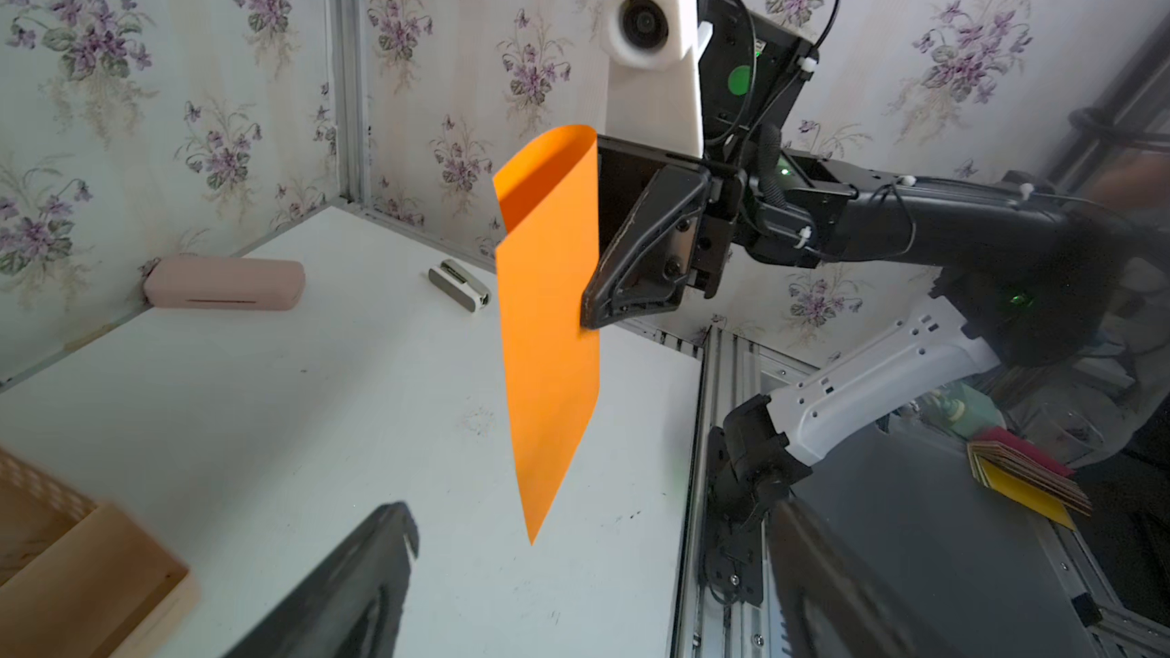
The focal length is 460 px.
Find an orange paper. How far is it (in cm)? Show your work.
Pixel: (555, 399)
Edges: (544, 133), (554, 497)
Size in the image = sqrt((554 - 544)^2 + (497 - 133)^2) = 364 px
True size ≈ 12.3 cm
Depth = focal length * true size / size in the image = 460 * 12.3 / 364 = 15.5 cm
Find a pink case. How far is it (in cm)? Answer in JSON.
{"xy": [242, 283], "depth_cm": 60.5}
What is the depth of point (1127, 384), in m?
1.121
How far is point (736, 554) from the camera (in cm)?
51.1
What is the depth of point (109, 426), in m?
0.460
